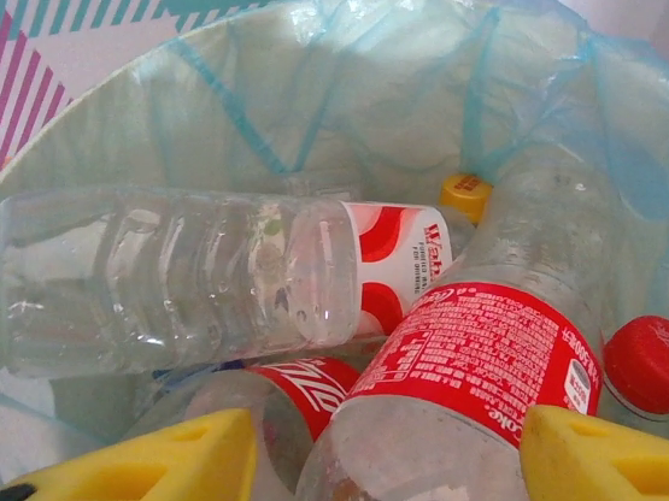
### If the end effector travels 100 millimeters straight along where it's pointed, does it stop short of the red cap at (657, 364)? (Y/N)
N

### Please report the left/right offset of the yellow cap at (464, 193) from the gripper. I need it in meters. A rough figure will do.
0.05 meters to the right

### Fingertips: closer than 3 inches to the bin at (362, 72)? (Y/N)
N

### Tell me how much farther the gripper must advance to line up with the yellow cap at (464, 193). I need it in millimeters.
~190 millimeters

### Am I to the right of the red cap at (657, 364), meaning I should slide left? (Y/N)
N

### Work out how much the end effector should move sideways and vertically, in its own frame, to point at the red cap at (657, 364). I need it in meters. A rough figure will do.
0.08 meters to the right, 0.02 meters down

